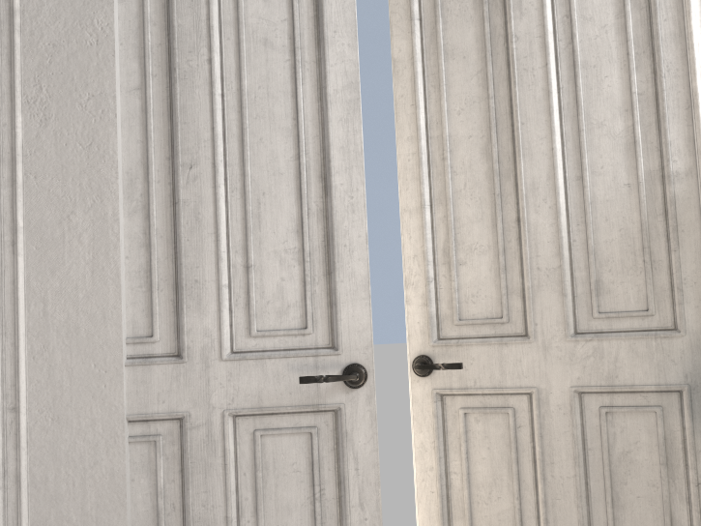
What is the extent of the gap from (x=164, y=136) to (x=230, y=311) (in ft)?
2.01

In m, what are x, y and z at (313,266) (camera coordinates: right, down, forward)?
(-0.12, 0.01, 2.77)

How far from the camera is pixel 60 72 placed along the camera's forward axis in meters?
2.80

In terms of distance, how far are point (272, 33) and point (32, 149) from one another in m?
0.86

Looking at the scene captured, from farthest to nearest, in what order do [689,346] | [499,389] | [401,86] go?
[401,86], [499,389], [689,346]

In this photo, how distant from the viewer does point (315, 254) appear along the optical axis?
2773 mm

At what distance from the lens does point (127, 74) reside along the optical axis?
2834mm

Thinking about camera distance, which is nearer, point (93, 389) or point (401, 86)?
point (93, 389)

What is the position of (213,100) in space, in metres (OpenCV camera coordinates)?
(-0.44, -0.53, 2.79)

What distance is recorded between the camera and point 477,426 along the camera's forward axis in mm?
3017

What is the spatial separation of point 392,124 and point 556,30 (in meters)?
40.2

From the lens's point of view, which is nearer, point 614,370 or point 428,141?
point 614,370

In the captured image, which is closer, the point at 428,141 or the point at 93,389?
the point at 93,389

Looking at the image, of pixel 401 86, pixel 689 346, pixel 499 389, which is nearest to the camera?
pixel 689 346

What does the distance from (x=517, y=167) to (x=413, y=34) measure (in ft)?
2.12

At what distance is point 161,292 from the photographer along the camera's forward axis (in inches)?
109

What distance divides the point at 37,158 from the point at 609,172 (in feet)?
6.16

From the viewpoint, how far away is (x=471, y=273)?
305cm

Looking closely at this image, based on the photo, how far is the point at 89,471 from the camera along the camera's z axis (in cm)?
271

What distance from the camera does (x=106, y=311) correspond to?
274 cm

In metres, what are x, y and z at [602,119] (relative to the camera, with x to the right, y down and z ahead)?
(0.86, -0.49, 2.87)

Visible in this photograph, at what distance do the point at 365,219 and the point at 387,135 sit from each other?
40630 mm

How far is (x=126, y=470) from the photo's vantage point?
2.71 metres
